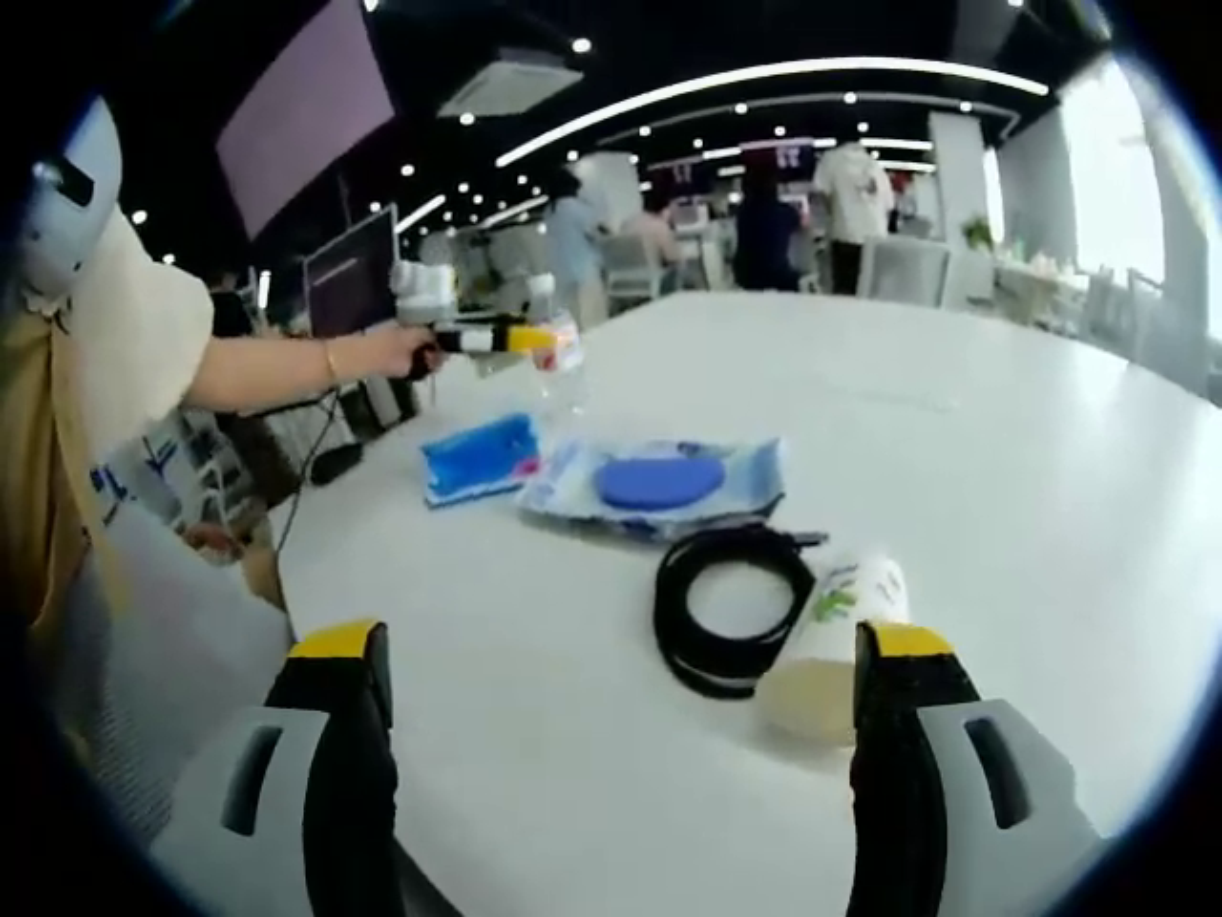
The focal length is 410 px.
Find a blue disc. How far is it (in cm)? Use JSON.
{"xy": [659, 482], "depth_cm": 32.6}
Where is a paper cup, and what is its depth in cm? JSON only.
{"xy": [835, 640], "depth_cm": 12.8}
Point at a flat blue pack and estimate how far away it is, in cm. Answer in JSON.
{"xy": [478, 459], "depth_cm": 40.3}
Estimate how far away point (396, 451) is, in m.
0.529
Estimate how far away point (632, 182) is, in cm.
436.6
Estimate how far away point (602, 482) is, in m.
0.343
